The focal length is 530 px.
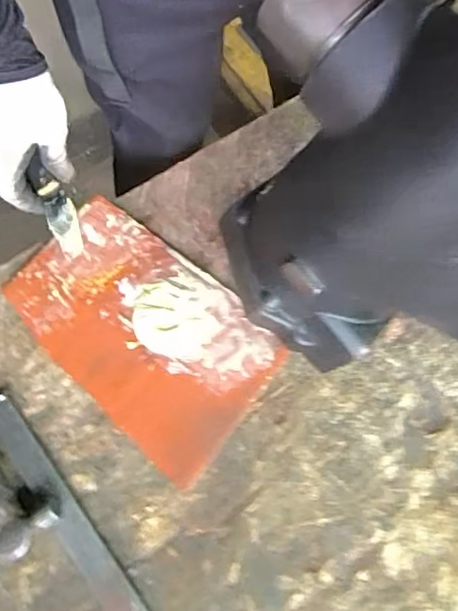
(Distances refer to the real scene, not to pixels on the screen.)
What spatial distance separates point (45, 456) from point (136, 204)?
0.944 ft

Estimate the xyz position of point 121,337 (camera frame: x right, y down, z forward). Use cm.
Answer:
(-11.3, 3.1, 59.8)

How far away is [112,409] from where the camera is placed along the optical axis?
57.5cm

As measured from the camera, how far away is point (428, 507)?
52.5 cm

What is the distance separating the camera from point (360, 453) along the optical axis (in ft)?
1.787

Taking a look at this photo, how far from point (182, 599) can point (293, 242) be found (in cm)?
34.7

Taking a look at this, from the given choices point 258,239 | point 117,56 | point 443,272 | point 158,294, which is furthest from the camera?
point 158,294

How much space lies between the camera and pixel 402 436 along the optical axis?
21.38 inches

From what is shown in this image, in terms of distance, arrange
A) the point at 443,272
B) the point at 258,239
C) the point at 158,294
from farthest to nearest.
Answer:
the point at 158,294 → the point at 258,239 → the point at 443,272

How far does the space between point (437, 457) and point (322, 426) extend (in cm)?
11.8

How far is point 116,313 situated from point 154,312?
0.044 metres

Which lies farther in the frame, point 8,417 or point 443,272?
point 8,417

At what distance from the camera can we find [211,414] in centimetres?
57.2

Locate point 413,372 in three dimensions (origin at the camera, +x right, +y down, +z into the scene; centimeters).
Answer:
(19.6, 6.9, 55.9)

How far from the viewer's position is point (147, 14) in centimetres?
51.5

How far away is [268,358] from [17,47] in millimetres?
380

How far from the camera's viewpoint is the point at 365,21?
315mm

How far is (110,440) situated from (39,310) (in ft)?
0.534

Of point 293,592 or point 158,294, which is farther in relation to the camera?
point 158,294

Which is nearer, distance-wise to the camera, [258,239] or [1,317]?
[258,239]

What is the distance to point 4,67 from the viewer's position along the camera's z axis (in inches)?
18.14

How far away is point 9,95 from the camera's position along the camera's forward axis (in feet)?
1.647

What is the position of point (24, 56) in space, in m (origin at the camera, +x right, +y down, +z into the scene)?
(-0.183, -0.224, 0.471)
